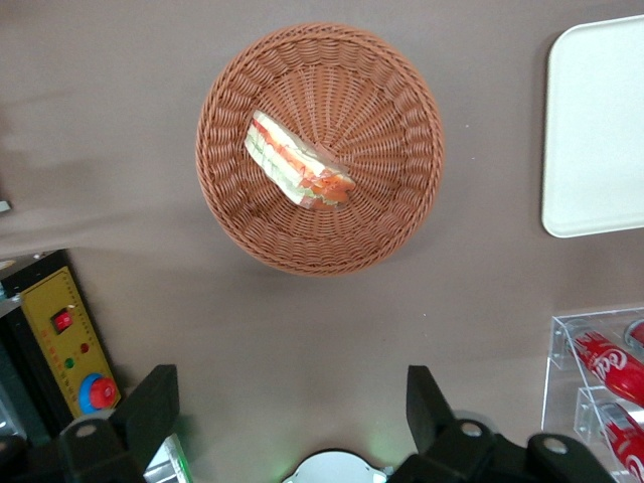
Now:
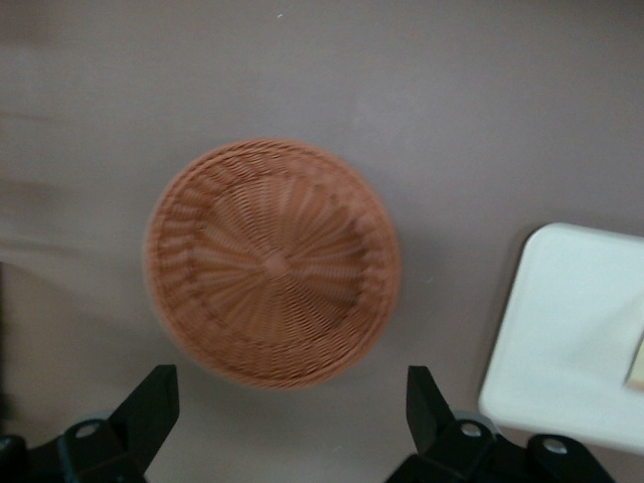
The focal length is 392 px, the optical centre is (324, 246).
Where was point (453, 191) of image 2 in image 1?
[466, 29]
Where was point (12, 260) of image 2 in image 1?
[76, 242]
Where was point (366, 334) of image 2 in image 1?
[427, 189]
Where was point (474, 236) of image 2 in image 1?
[497, 68]
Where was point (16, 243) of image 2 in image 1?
[74, 225]
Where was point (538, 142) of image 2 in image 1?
out of view
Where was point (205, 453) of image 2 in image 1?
[309, 358]
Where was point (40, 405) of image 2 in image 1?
[149, 366]
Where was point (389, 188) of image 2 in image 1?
[405, 47]
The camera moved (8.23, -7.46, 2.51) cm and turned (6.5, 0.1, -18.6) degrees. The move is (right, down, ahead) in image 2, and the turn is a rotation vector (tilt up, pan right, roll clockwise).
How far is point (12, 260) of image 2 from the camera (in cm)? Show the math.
Match in image 1: (76, 242)
Lens distortion: small
Without the rotation = (76, 242) rotated by (-6.5, -0.1, 18.6) degrees = (84, 207)
Disparity in x = 84 - 12 = 72 px
Pixels from centre = 84 - 324 = -240 px
Depth = (focal length * move right - pixels from centre * move ahead) / disparity = (392 * 8.23 - (-240) * 2.51) / 72 = (3226.16 - (-602.4)) / 72 = 3828.56 / 72 = 53.2 cm
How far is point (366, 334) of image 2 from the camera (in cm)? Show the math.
Match in image 1: (427, 189)
Lens distortion: small
Without the rotation = (427, 189) rotated by (-6.5, -0.1, 18.6) degrees = (431, 268)
Disparity in y = 268 - 334 = -66 px
Pixels from centre = 268 - 246 = 22 px
Depth = (focal length * move down - pixels from centre * move ahead) / disparity = (392 * (-7.46) - 22 * 2.51) / (-66) = (-2924.32 - 55.22) / (-66) = -2979.54 / (-66) = 45.1 cm
